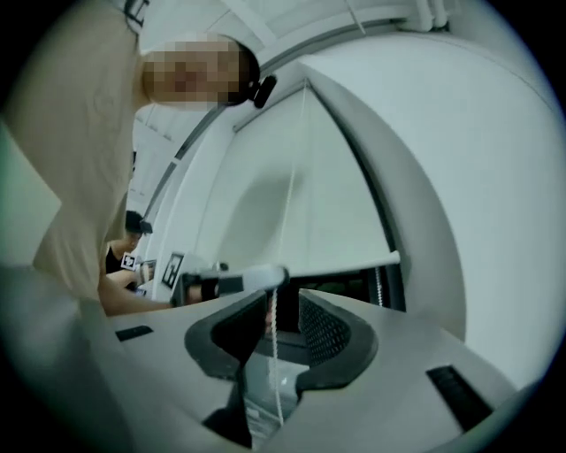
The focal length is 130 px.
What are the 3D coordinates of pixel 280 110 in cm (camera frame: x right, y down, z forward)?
(0.8, -76.8, 73.2)

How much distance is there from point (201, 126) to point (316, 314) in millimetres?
1818

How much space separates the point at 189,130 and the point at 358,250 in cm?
182.1

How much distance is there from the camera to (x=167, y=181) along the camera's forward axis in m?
1.79

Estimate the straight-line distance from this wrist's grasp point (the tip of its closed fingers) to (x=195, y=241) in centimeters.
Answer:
65.6

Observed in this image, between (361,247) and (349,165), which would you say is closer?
(361,247)

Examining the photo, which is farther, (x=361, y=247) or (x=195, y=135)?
(x=195, y=135)

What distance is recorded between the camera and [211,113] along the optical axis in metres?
1.05

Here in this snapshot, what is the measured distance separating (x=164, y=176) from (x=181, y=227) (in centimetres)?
196.4

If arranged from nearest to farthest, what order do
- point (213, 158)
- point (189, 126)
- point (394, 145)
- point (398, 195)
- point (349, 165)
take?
point (394, 145) → point (398, 195) → point (349, 165) → point (213, 158) → point (189, 126)

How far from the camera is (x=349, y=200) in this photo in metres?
0.26

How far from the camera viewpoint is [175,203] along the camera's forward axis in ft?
1.87

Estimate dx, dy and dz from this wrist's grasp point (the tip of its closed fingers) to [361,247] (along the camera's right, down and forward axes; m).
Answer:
(0.152, -0.014, 0.108)

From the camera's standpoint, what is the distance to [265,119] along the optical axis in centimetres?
78.6

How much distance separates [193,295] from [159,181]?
261.1 cm

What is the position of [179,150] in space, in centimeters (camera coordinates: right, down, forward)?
(-134.6, -99.6, 140.6)

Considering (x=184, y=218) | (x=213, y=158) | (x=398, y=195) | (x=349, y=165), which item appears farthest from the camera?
(x=213, y=158)

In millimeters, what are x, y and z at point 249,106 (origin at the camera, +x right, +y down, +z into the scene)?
(-260, -1036, 928)

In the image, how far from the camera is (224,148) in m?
0.94

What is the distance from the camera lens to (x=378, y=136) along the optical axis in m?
0.18

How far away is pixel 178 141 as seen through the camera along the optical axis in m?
1.22

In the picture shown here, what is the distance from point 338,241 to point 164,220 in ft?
5.33

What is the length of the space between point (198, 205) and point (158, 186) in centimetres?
216.6

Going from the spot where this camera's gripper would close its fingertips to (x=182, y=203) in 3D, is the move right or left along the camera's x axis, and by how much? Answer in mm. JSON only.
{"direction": "left", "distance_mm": 486}

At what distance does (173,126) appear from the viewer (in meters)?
1.17

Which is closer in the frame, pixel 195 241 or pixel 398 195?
pixel 398 195
